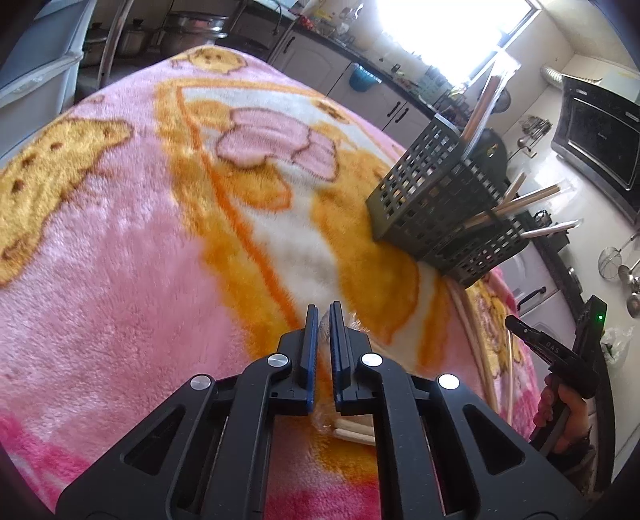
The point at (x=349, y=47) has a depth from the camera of 1377 mm.
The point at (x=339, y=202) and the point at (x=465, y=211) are 119 mm apart.
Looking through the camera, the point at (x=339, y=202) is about 225 mm away.
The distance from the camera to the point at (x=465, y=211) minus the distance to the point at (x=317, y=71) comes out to -973 mm.
